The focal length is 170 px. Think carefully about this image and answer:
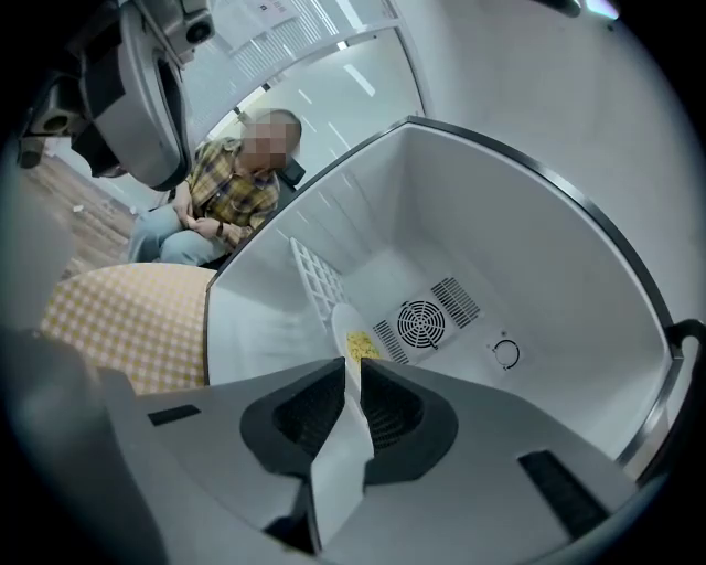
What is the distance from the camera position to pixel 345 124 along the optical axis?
1123 millimetres

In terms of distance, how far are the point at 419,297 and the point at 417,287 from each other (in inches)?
0.79

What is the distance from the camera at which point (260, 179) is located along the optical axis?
0.617m

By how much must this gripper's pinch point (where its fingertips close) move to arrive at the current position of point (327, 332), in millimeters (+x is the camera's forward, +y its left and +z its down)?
(54, 20, 2)

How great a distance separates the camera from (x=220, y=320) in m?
0.222

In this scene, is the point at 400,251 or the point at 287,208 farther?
the point at 400,251

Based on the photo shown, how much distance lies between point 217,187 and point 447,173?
839mm

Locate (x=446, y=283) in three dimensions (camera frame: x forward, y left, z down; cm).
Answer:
(28.1, -16.9, 1.0)

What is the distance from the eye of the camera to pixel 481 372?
20.1 centimetres

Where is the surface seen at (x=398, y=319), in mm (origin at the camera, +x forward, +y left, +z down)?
(291, -82, 76)

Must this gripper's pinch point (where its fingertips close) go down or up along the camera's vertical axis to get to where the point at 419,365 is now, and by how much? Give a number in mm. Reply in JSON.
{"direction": "down", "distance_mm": 94}

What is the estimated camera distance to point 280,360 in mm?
284

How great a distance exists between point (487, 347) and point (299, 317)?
0.391 metres

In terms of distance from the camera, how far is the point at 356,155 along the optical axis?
0.624 ft

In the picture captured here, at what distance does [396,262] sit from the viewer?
1.115 ft

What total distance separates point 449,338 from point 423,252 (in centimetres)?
17.2

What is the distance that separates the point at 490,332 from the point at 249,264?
15.97 inches

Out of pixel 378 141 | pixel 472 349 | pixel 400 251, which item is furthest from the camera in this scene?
pixel 400 251

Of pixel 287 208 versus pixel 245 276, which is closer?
pixel 287 208

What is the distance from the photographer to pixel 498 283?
208mm

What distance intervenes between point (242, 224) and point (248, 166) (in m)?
0.280

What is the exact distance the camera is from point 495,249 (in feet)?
0.575

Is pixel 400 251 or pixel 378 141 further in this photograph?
pixel 400 251

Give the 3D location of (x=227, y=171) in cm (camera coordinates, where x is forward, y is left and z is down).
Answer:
(53.1, 53.1, -44.7)

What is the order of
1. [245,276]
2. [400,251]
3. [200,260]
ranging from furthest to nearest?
[200,260]
[400,251]
[245,276]

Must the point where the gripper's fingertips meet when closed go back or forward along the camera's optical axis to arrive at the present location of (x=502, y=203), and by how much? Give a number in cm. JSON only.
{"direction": "forward", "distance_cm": 2.0}

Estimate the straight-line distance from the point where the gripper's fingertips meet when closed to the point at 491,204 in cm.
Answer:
20.8
